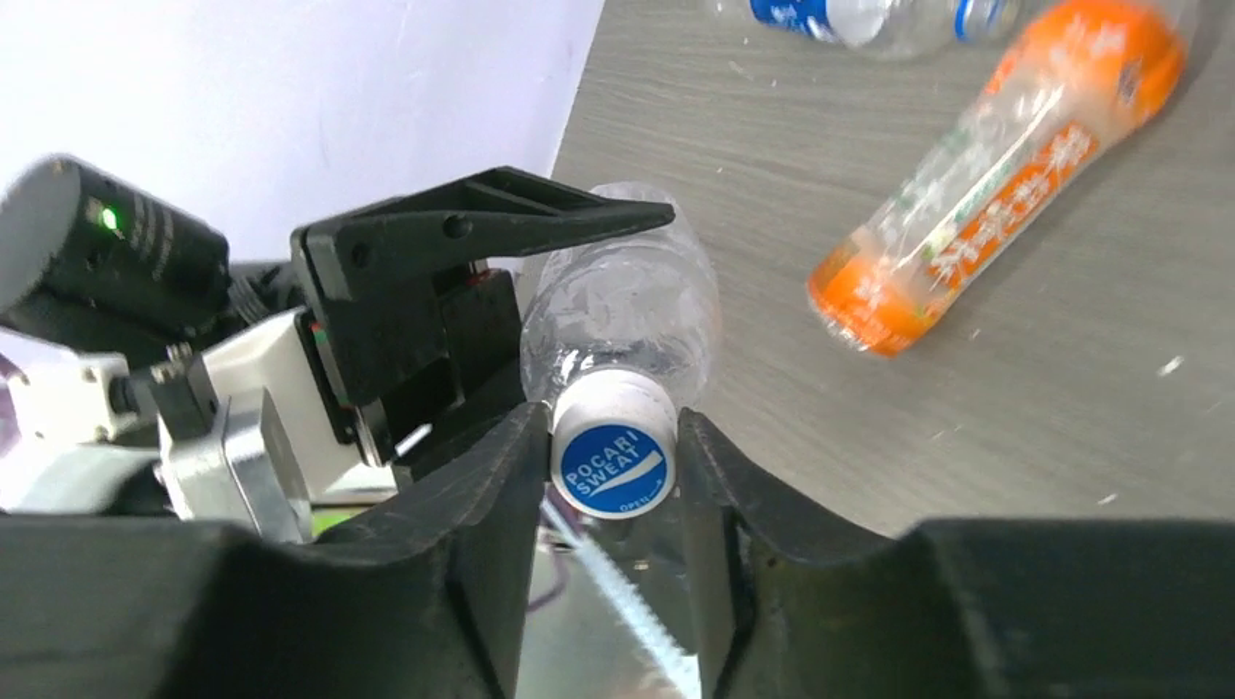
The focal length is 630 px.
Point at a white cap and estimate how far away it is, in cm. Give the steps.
Location: (615, 414)
Edges: (611, 519), (615, 369)
Apparent size = sqrt((615 - 611)**2 + (519 - 369)**2) = 150 px
True size ~ 3.5 cm
Depth = focal length * true size / apparent size = 630 * 3.5 / 150 = 14.7 cm
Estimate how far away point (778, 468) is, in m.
0.413
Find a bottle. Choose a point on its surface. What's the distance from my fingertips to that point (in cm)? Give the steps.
Where the fingertips would meet: pixel (607, 422), depth ~ 14.9 cm
Bottle: pixel (1082, 83), depth ~ 25.0 cm
Ahead = object depth - fingertip depth = 25.0 - 14.9 = 10.1 cm
Right of the fingertips ~ 18.8 cm
Down from the fingertips ~ -12.4 cm
Distance = sqrt(ahead**2 + right**2 + down**2) = sqrt(10.1**2 + 18.8**2 + (-12.4)**2) = 24.7 cm
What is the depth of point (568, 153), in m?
0.682
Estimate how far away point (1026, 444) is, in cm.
30.0
